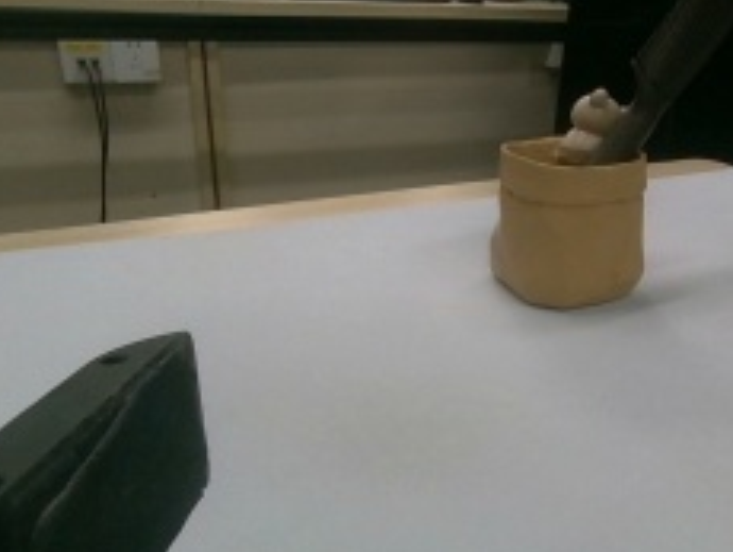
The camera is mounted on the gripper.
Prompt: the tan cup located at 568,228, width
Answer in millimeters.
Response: Probably around 74 mm.

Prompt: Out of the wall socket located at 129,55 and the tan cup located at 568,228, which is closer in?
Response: The tan cup, by the look of it.

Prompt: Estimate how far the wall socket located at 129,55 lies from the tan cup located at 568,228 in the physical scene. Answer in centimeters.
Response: Roughly 126.5 cm in a straight line.

